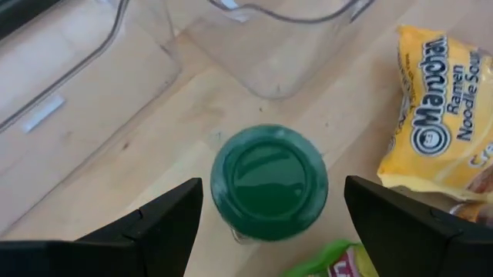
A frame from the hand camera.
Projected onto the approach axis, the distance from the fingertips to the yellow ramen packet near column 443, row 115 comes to 6.6 cm.
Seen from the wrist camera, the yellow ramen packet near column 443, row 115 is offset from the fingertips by 12.0 cm to the right.
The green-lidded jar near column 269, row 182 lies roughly 1.9 cm from the fingertips.
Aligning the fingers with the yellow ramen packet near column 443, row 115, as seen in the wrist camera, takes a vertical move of 1.5 cm up.
